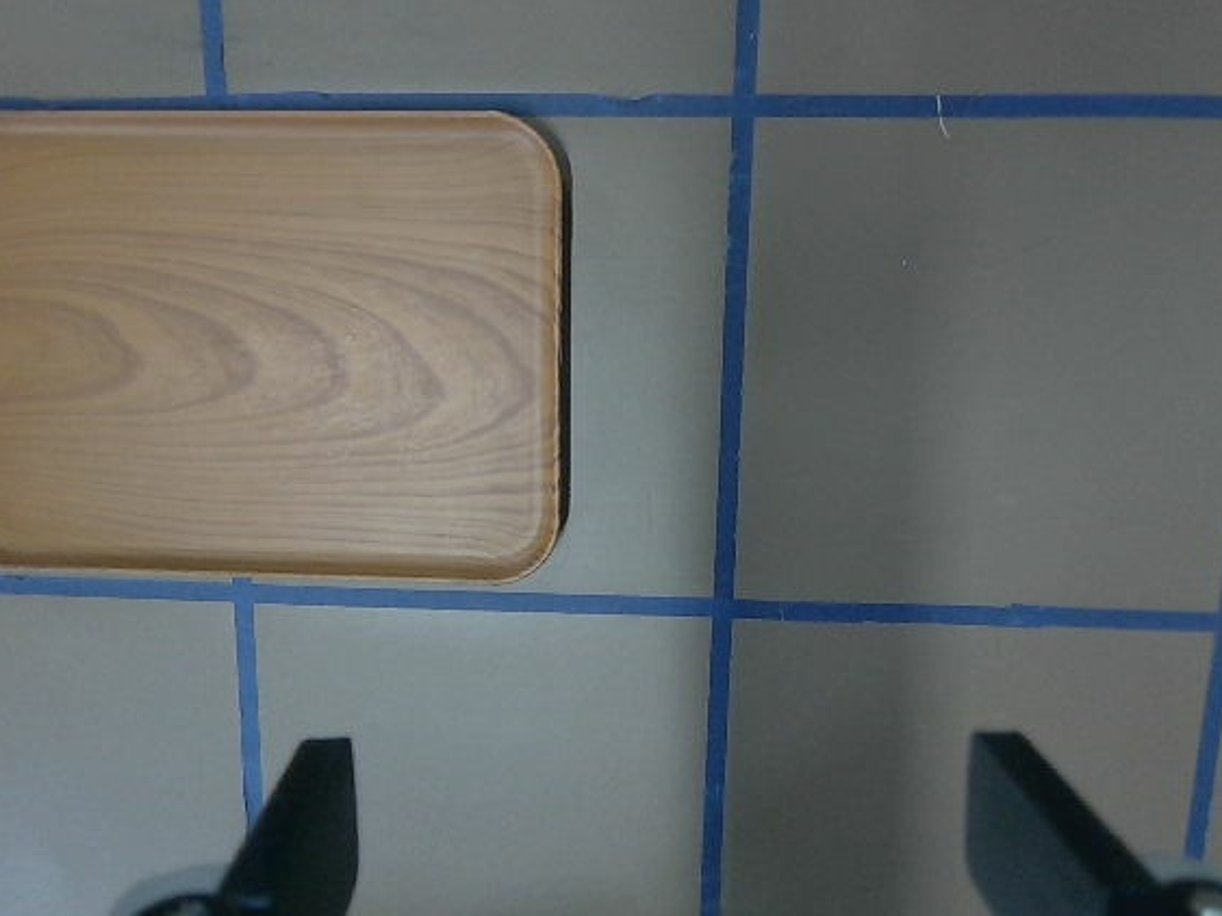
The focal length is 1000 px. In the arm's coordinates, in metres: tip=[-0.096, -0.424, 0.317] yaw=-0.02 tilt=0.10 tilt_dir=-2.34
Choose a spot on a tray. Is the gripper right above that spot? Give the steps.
Tray: at (248, 341)
Going straight down, the gripper lands at: (649, 398)
Offset right in the image ≈ -0.194 m
Offset up in the image ≈ 0.026 m
Image right, in the arm's axes = (cos(yaw), sin(yaw)) = (cos(-0.02), sin(-0.02)) = (1.000, -0.020)
Image up, in the arm's axes = (-sin(yaw), cos(yaw)) = (0.020, 1.000)
Move = offset right × image right + offset up × image up = -0.194 × (1.000, -0.020) + 0.026 × (0.020, 1.000) = (-0.193, 0.030) m
New position = tip + move = (-0.096, -0.424) + (-0.193, 0.030) = (-0.289, -0.394) m
Distance to move = √((-0.193)² + 0.030²) = 0.195 m
Lined up (within 0.02 m)? 0.195 ≥ 0.02, so no
